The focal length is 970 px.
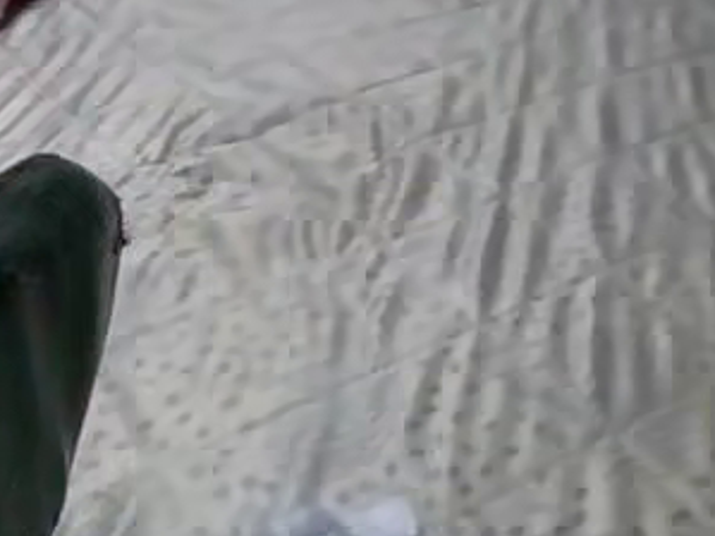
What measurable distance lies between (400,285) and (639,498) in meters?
0.186

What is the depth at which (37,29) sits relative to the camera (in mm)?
904

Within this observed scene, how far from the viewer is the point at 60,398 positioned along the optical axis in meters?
0.086

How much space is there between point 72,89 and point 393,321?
0.405 meters

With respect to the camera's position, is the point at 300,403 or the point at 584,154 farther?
the point at 584,154

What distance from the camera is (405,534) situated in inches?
14.86

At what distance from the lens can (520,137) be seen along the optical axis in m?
0.697

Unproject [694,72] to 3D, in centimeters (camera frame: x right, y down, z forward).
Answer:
(27.3, -15.7, 77.3)

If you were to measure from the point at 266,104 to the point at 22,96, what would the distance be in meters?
0.206

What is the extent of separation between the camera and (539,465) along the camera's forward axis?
45.7 cm

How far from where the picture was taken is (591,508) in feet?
1.430

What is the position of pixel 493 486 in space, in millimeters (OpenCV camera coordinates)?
(61, 97, 448)

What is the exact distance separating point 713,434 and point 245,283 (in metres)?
0.268

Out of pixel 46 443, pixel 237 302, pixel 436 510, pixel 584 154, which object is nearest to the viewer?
pixel 46 443

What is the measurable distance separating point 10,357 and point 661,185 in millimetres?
615

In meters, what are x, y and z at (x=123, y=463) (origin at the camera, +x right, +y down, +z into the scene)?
(-0.110, 0.091, 0.469)

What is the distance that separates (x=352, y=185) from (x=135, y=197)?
0.148 m

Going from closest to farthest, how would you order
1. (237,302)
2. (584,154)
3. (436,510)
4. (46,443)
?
(46,443) → (436,510) → (237,302) → (584,154)

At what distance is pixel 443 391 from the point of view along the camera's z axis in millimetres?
497

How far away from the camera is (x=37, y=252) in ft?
0.260

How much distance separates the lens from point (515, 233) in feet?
1.982

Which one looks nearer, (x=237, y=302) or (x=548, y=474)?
(x=548, y=474)
